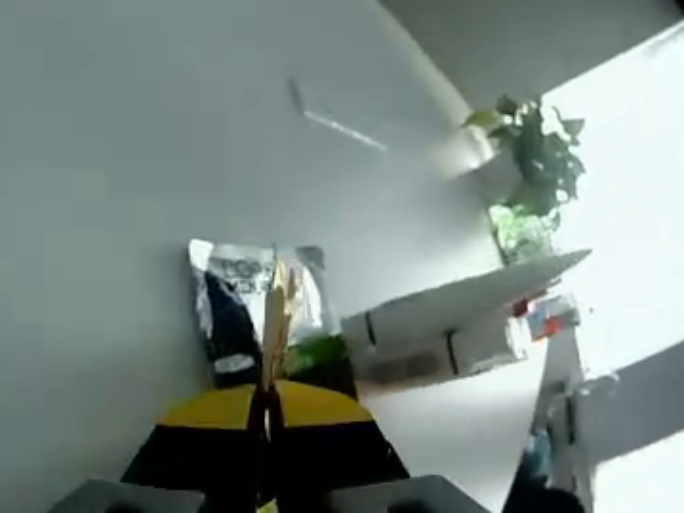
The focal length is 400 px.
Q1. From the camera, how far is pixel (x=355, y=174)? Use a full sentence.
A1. The camera is separated from pixel (x=355, y=174) by 404 mm.

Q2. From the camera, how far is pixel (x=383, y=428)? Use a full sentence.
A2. The camera is separated from pixel (x=383, y=428) by 304 mm.

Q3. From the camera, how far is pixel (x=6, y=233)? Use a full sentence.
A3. The camera is separated from pixel (x=6, y=233) by 118 mm.

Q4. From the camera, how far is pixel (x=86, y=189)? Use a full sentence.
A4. The camera is separated from pixel (x=86, y=189) by 156 mm.

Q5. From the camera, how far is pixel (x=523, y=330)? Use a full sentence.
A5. The camera is separated from pixel (x=523, y=330) by 266 mm.

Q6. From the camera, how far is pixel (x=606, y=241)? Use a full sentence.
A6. The camera is separated from pixel (x=606, y=241) by 2123 mm.

